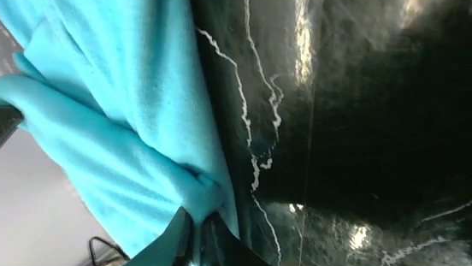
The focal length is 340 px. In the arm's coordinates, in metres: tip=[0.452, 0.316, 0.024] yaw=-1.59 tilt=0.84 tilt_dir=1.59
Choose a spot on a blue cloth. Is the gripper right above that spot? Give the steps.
Blue cloth: at (108, 92)
Spot straight below the gripper: (220, 195)
Error right in the picture ≈ -0.057 m
Error up in the picture ≈ 0.035 m
Picture right, in the arm's axes = (cos(yaw), sin(yaw)) = (cos(-1.59), sin(-1.59)) = (-0.019, -1.000)
Picture up, in the arm's axes = (-sin(yaw), cos(yaw)) = (1.000, -0.019)
Move = error right × picture right + error up × picture up = -0.057 × (-0.019, -1.000) + 0.035 × (1.000, -0.019) = (0.036, 0.056) m
Target = tip + move = (0.452, 0.316) + (0.036, 0.056) = (0.488, 0.372) m
Distance to move = √(0.036² + 0.056²) = 0.067 m
Lined up (within 0.02 m)? 0.067 ≥ 0.02, so no
